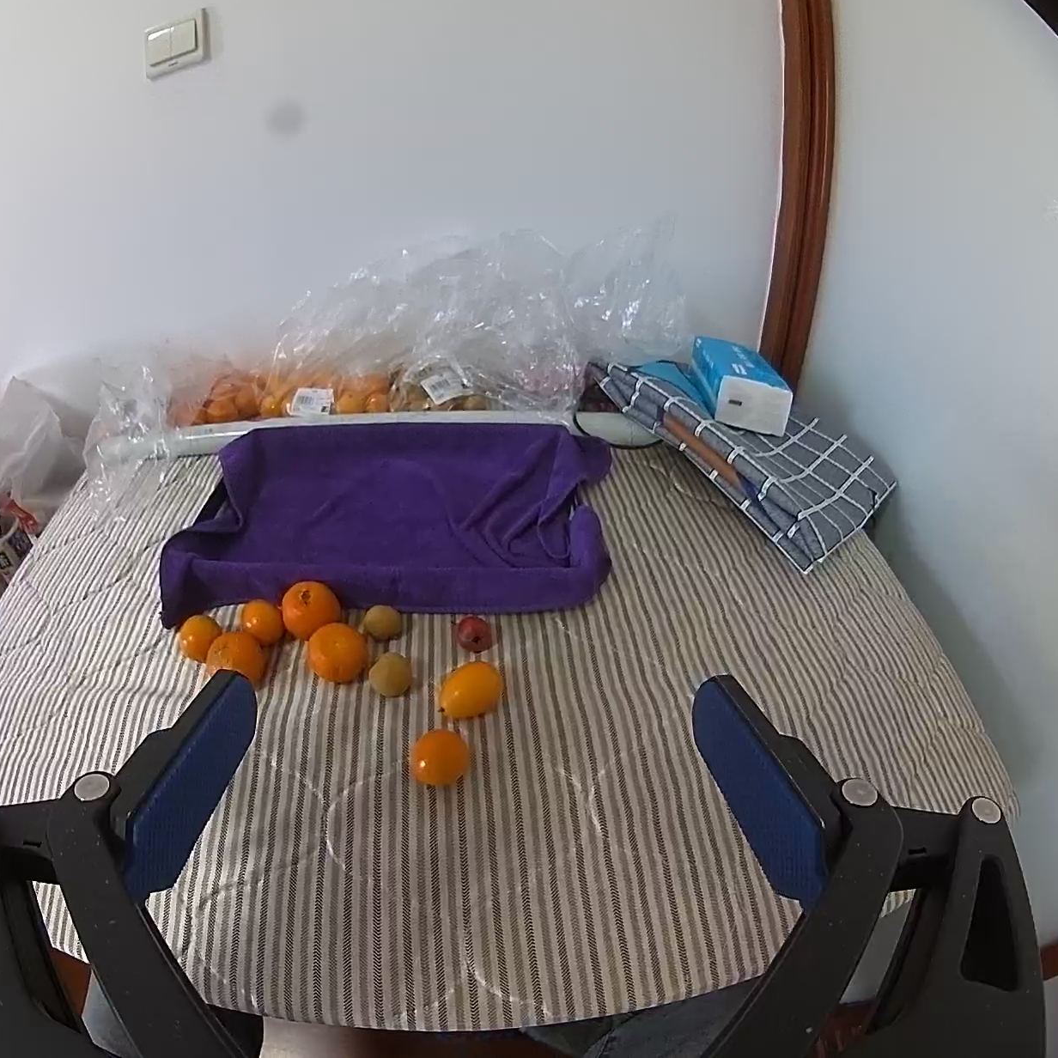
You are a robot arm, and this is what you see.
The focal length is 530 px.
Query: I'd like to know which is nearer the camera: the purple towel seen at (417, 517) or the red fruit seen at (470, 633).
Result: the red fruit
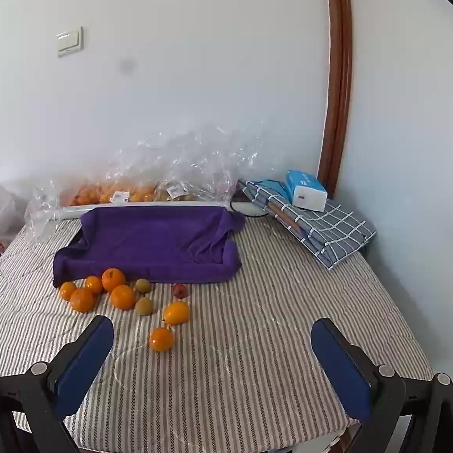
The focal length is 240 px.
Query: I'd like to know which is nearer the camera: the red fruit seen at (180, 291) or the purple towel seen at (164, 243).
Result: the red fruit
